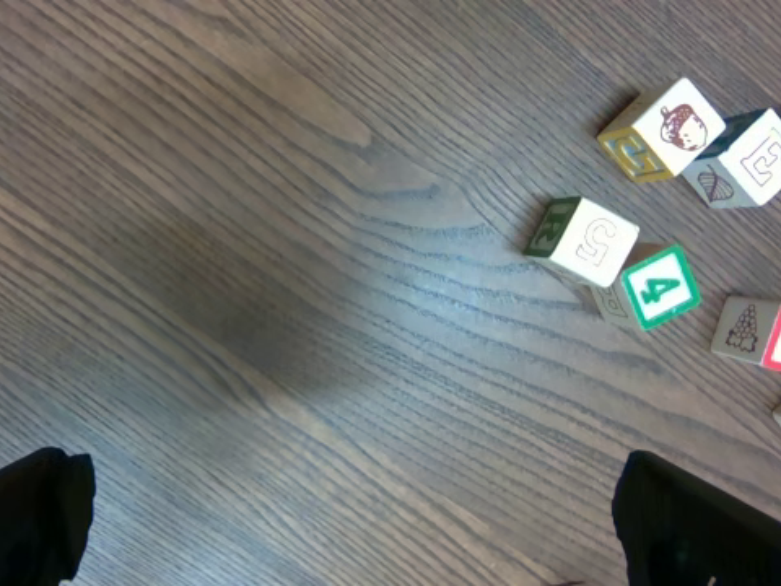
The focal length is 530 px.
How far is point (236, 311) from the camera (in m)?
0.25
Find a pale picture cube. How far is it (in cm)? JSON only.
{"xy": [757, 157], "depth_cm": 22.5}
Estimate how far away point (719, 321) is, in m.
0.26
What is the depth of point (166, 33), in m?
0.23
